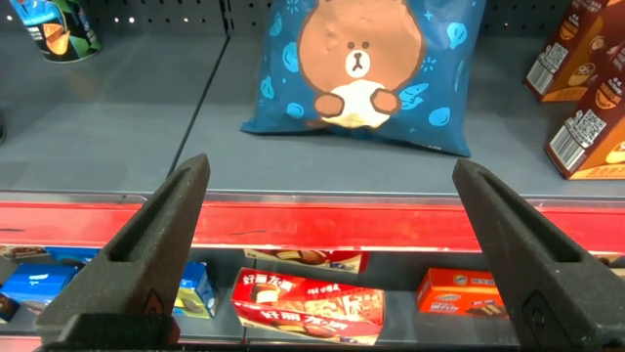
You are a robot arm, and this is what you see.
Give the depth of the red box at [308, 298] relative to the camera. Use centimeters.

53.1

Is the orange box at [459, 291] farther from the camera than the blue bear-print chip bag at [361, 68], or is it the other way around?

orange box

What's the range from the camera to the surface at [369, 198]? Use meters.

0.270

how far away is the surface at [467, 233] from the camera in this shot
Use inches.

10.7

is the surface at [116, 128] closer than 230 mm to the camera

no

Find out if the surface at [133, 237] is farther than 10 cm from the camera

no

